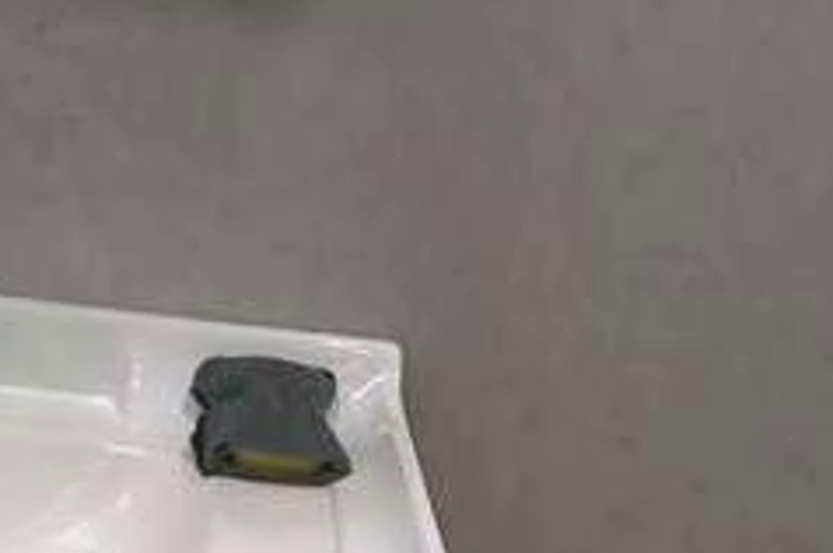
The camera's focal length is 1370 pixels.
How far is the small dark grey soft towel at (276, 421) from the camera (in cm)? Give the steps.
Actual size ≈ 8.7 cm
Edges: (201, 421), (327, 421)
Size in the image = 327 − 201 = 126 px
Depth = focal length × actual size ÷ size in the image = 1370 × 8.7 ÷ 126 = 94.6 cm
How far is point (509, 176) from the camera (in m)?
1.056
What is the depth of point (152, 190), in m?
1.050
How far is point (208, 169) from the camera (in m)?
1.047
